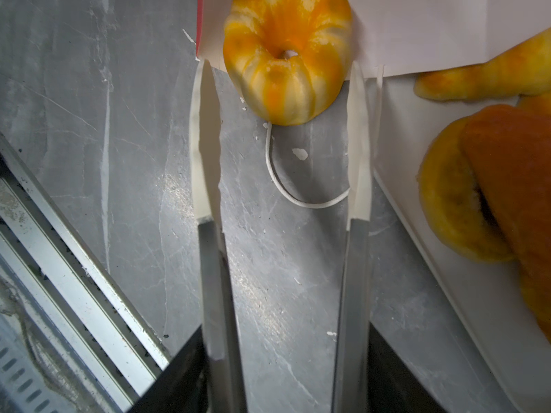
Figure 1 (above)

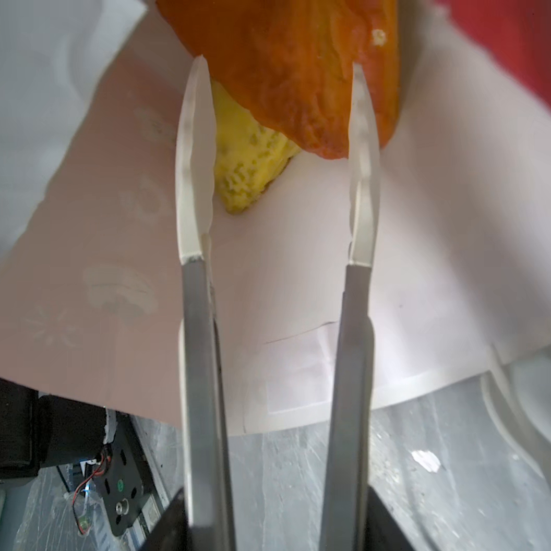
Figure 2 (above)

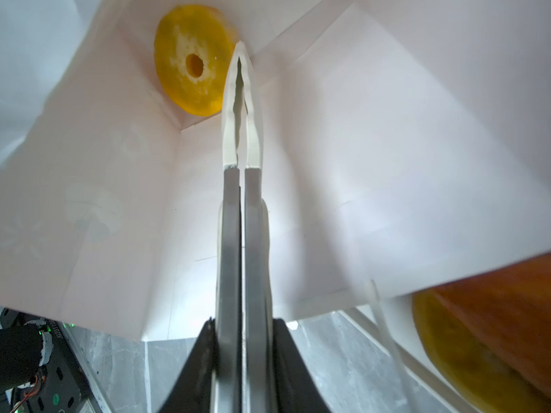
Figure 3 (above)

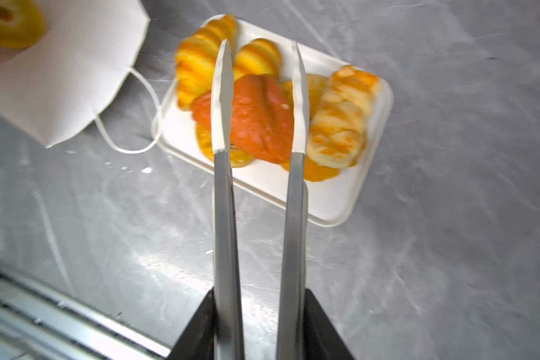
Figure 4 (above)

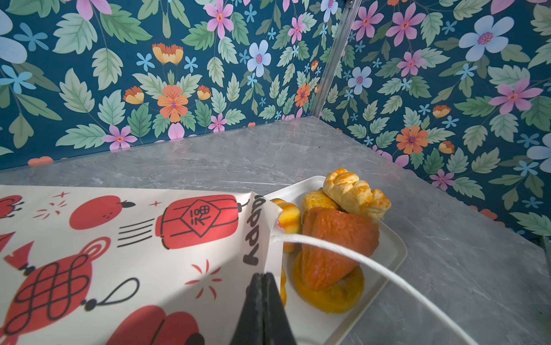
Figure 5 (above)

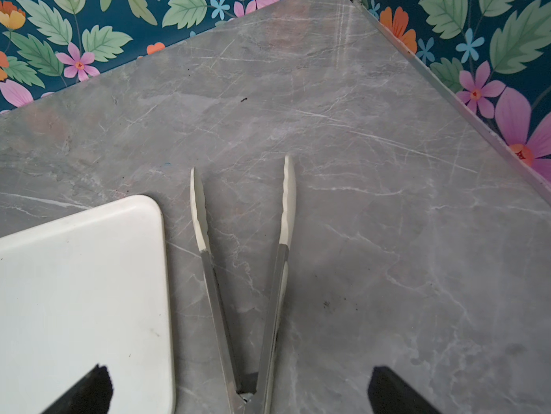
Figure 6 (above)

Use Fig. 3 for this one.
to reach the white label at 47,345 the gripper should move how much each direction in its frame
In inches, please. left: 9.5 / down: 7.8 / forward: 4.9
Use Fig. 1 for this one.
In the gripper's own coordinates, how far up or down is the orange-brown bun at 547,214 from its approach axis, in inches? up: 1.0
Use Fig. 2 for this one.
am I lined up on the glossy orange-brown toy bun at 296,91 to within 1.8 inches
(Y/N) N.
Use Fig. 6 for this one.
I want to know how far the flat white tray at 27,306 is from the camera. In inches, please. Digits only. 10.6
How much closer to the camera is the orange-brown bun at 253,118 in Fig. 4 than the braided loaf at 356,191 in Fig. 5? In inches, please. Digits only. 3.7
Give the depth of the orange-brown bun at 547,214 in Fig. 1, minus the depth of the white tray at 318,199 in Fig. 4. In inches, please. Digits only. -6.8
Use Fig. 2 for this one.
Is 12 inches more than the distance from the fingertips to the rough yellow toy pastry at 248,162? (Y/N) Y.
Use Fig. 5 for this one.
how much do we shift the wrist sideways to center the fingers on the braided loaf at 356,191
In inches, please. right: 6.2
